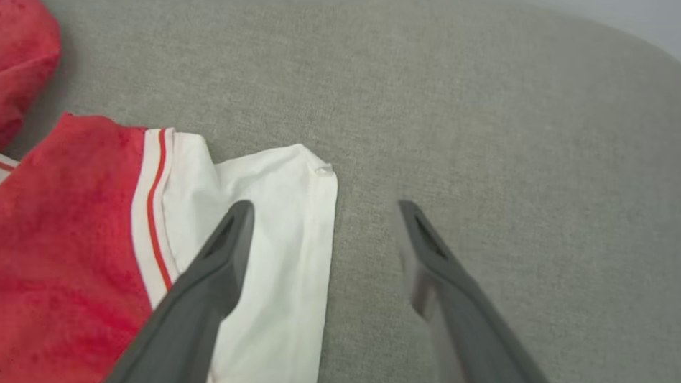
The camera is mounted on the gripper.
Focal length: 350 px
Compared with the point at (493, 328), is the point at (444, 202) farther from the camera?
Yes.
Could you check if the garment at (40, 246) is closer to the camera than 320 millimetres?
Yes.
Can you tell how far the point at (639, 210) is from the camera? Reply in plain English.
Looking through the camera, the point at (639, 210) is about 257 millimetres away.
